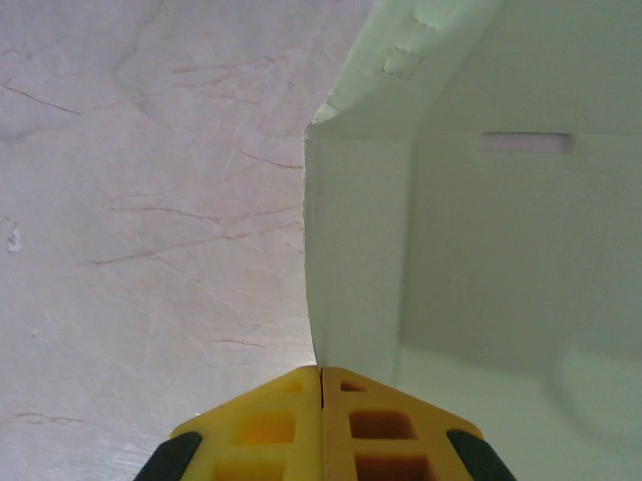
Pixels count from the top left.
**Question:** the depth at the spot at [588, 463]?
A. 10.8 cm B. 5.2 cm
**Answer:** A

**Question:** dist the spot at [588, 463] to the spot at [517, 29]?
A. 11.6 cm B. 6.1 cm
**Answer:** A

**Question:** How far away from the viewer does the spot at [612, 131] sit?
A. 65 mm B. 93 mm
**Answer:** B

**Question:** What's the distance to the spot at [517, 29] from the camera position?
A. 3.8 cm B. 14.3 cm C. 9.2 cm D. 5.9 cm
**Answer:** C

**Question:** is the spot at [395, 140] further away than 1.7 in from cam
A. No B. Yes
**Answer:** B

